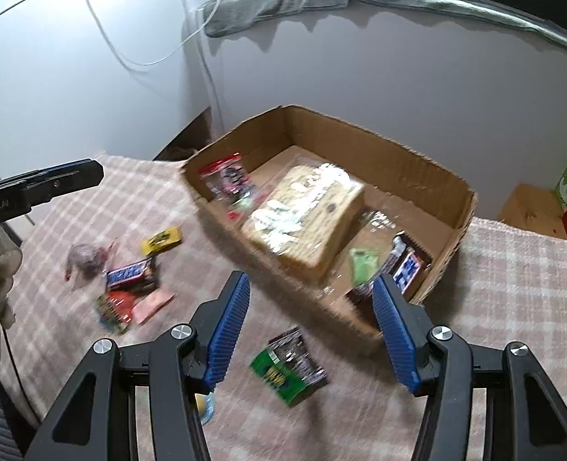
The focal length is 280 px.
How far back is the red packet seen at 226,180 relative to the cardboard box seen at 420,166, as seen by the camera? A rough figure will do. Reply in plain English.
By about 5 cm.
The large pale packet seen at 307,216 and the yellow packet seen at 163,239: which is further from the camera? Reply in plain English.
the yellow packet
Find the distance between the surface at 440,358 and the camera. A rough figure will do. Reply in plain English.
7 cm from the camera.
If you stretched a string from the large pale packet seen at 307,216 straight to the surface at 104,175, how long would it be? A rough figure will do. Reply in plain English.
Straight line: 39 cm.
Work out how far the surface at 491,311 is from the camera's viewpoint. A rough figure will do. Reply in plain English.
About 19 cm.
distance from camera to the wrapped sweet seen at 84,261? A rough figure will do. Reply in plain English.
26 cm, roughly.
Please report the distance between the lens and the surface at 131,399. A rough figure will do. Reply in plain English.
Depth: 7 cm.
